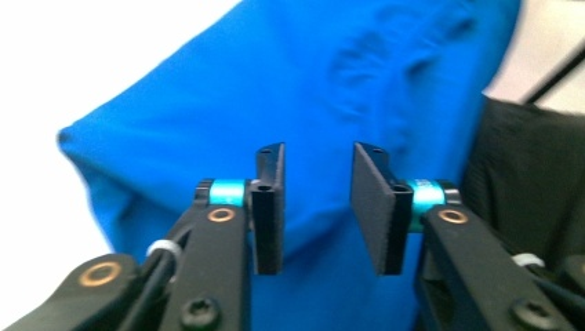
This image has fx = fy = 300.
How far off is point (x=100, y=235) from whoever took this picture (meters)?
0.130 meters

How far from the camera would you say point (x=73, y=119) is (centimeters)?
18.0 centimeters

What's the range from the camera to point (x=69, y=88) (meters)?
0.196 meters

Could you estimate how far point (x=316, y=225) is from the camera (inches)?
5.1 inches

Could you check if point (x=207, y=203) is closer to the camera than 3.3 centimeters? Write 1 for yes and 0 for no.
0

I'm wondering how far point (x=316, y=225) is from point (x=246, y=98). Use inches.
3.2 inches

